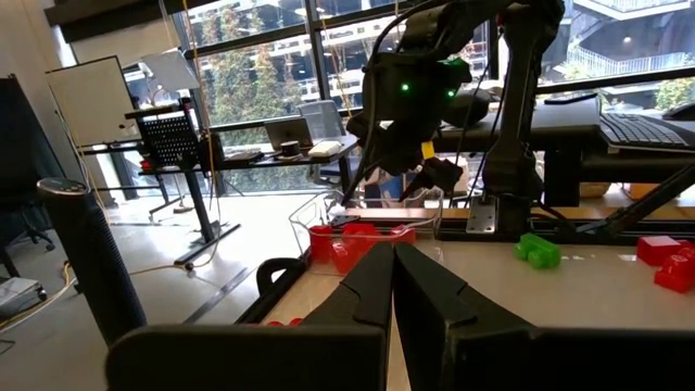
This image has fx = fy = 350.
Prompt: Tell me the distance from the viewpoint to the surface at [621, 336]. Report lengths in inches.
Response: 1.4 in

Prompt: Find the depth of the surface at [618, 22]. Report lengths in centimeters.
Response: 274.7 cm

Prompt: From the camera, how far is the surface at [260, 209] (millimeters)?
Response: 3626 mm

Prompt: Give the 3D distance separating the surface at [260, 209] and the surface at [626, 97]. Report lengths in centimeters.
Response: 343.6 cm

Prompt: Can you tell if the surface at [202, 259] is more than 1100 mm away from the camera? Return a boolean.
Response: true

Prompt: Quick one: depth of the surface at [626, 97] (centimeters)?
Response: 288.3 cm

